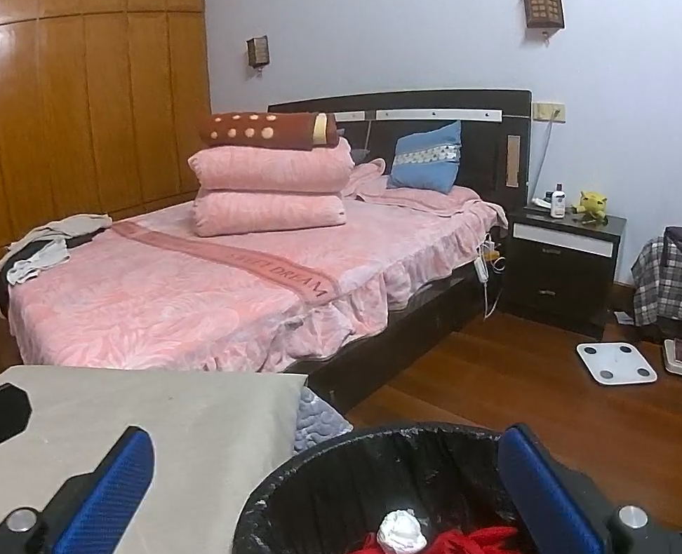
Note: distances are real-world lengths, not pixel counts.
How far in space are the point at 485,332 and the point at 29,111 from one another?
11.055 ft

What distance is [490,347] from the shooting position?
1.65m

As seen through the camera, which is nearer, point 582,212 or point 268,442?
point 268,442

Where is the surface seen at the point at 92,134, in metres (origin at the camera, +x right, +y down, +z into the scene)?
(-1.962, -1.170, 2.903)

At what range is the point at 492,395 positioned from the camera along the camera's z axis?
1.35 meters

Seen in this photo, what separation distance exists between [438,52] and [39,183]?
291.7cm

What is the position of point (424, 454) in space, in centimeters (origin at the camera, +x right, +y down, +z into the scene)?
(10.0, 20.9, 47.7)

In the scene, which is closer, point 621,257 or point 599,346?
point 599,346

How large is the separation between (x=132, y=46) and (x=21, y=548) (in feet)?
12.79

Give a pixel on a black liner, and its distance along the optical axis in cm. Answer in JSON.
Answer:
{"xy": [256, 529], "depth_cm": 34.3}

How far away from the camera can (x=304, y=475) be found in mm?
434

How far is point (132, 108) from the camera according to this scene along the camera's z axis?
10.238 feet

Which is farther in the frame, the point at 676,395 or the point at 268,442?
the point at 676,395

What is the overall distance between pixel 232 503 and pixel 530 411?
1139 millimetres

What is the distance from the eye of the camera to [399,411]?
1314mm

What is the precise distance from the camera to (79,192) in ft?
9.62

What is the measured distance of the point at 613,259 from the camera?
1.49 meters

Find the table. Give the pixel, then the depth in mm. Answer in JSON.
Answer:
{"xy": [158, 409], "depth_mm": 555}

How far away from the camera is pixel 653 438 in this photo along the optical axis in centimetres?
102.5
